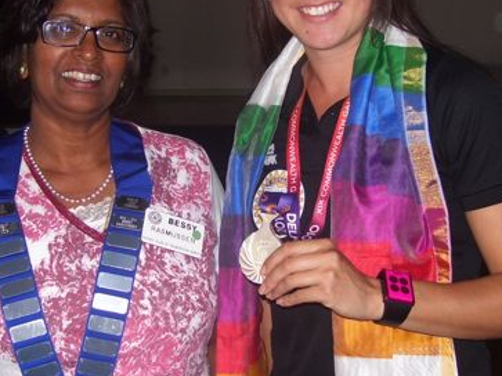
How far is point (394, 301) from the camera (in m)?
1.10
